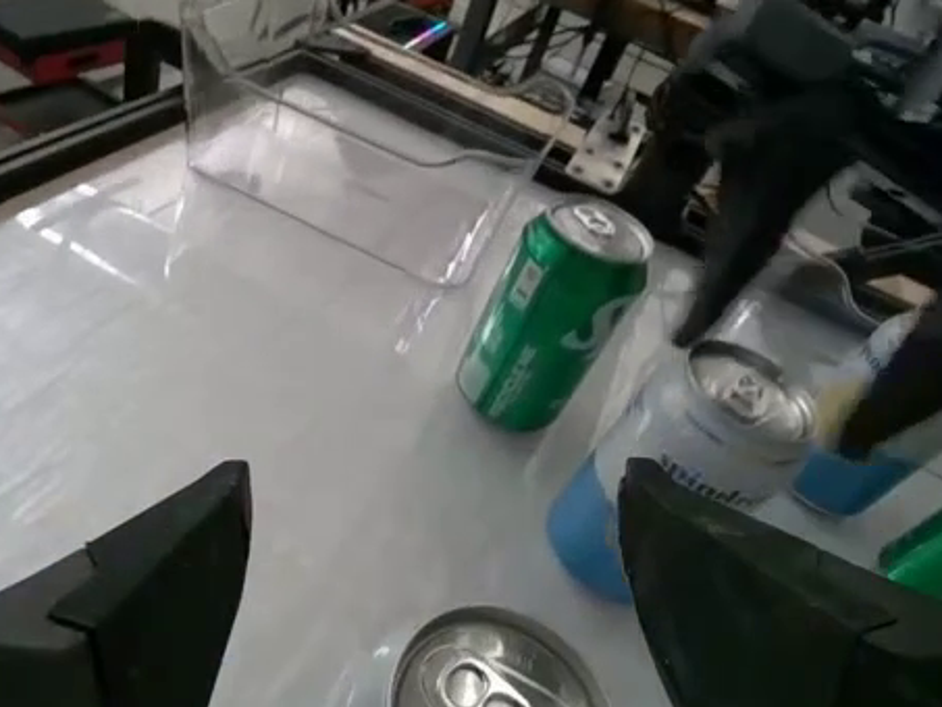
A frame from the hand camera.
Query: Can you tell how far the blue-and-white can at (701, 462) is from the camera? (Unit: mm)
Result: 253 mm or so.
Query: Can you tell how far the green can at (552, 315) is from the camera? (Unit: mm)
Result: 328 mm or so.
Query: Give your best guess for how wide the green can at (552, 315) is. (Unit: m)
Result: Around 0.061 m, I'd say.
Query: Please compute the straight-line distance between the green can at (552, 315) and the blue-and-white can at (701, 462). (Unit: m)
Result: They're about 0.105 m apart.
